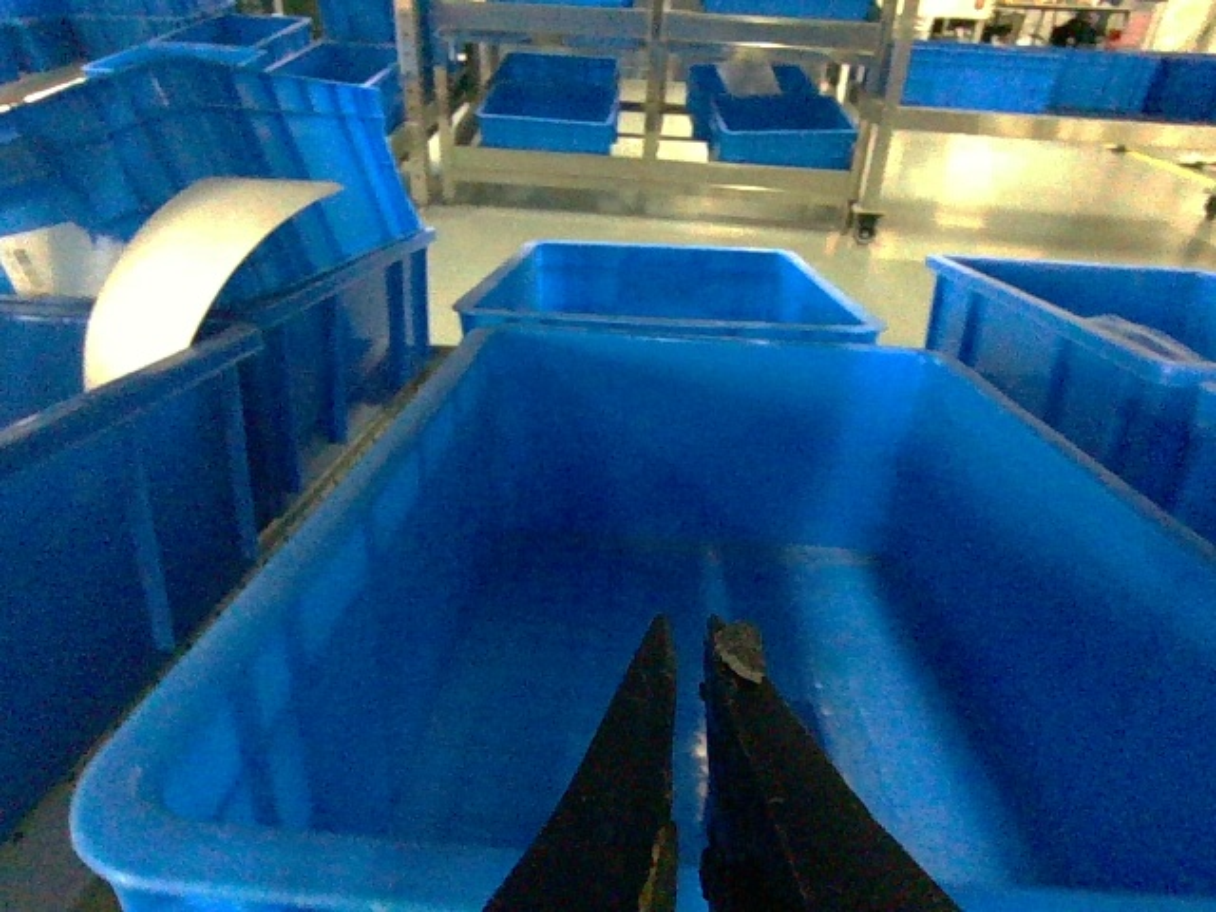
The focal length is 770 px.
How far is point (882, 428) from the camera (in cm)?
52.5
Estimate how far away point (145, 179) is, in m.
0.51
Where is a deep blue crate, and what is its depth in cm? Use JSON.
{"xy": [643, 289], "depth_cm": 93.9}
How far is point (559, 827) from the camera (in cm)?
6.6
